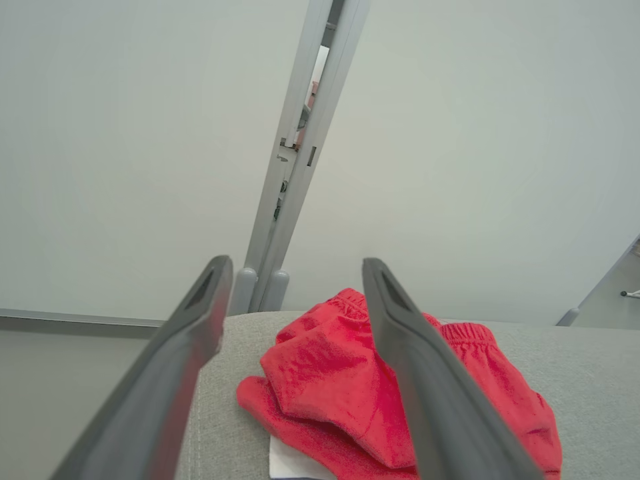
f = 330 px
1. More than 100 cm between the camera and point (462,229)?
No
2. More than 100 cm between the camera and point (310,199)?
No
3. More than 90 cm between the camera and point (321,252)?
No
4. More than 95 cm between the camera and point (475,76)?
No
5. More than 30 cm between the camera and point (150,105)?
Yes
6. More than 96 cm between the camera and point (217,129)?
No
